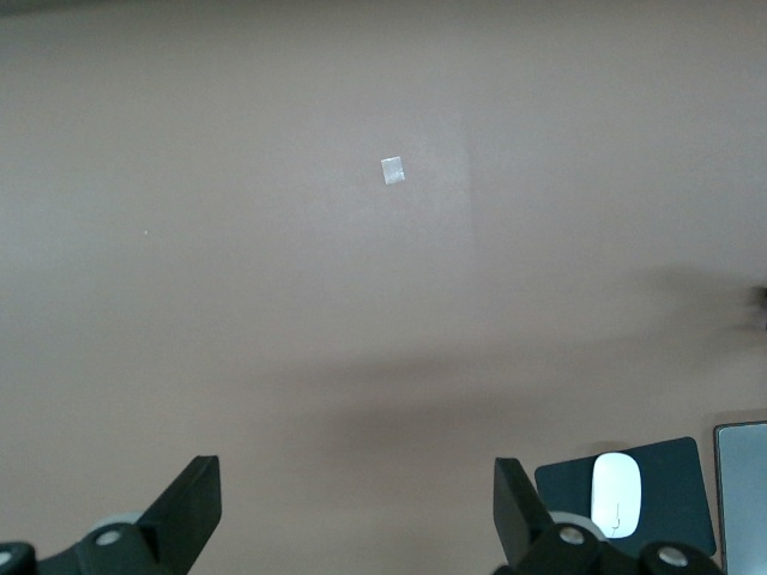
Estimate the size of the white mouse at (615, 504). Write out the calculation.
Actual size ≈ 10.4 cm
Edge pixels: (615, 453), (615, 538)
Size in pixels = 538 − 453 = 85 px
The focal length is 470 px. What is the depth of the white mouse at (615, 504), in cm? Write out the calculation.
Depth = focal length × actual size ÷ size in pixels = 470 × 10.4 ÷ 85 = 57.5 cm
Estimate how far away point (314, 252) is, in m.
0.584
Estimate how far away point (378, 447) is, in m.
0.610
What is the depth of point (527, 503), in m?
0.119
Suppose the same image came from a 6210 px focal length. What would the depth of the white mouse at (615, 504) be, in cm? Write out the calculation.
Depth = focal length × actual size ÷ size in pixels = 6210 × 10.4 ÷ 85 = 759.8 cm
